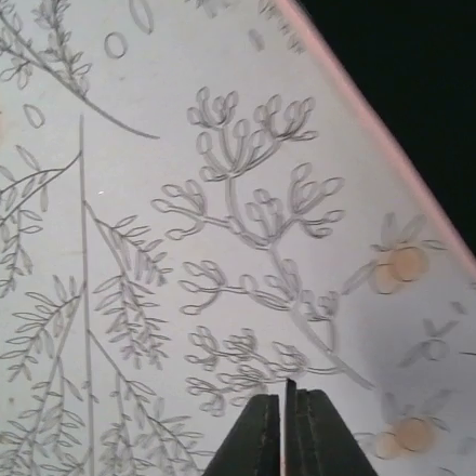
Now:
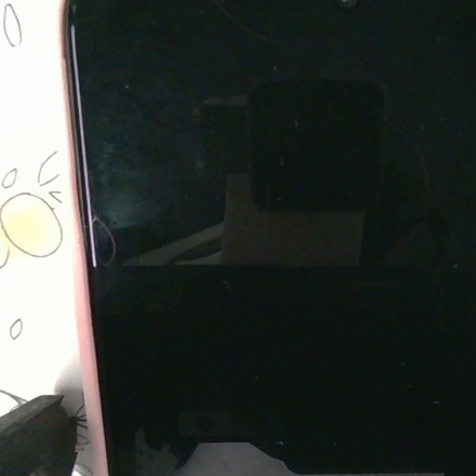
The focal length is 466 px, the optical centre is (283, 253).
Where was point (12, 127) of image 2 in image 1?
out of view
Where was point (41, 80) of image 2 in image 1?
out of view
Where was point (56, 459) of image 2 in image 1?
on the gripper
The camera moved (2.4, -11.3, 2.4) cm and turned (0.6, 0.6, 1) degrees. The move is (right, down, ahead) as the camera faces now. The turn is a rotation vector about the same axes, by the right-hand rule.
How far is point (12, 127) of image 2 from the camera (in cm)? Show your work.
In image 1: out of view, so can't triangulate
Estimated depth ≈ 8.4 cm
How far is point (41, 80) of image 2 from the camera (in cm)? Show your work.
In image 1: out of view, so can't triangulate
Estimated depth ≈ 8.2 cm
